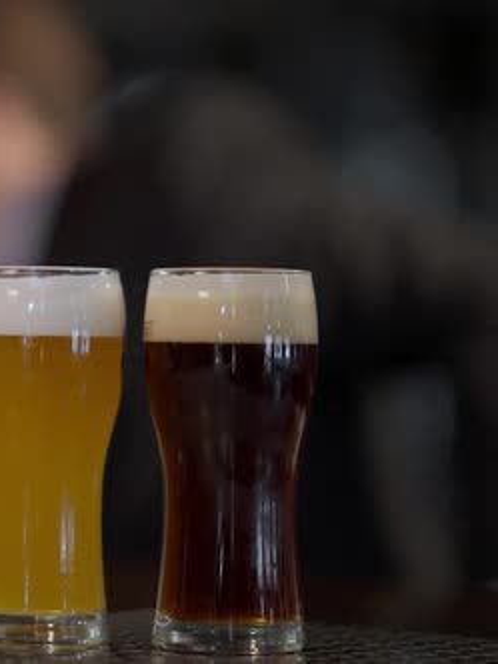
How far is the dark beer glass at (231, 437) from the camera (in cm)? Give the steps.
Opposite edges: (231, 267), (231, 653)
True size: about 16.4 cm
Apparent size = 653 - 267 = 386 px
Focal length: about 3560 px
Distance = focal length * true size / apparent size = 3560 * 16.4 / 386 = 151.3 cm
